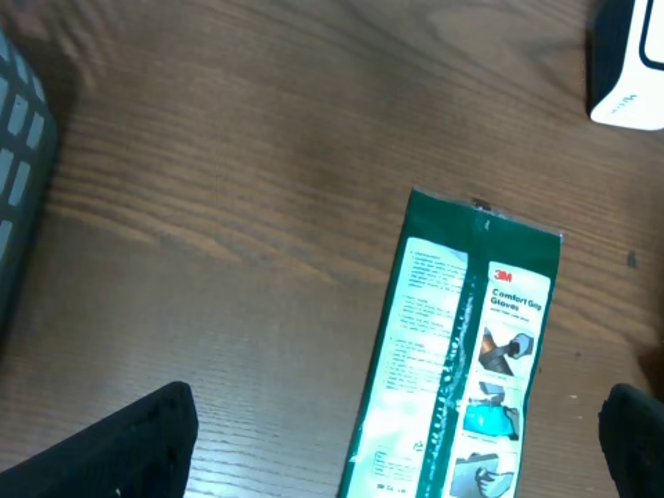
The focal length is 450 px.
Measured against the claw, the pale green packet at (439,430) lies right.
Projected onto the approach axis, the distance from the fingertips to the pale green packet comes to 17.5 cm.
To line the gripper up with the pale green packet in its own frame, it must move 20.1 cm down.
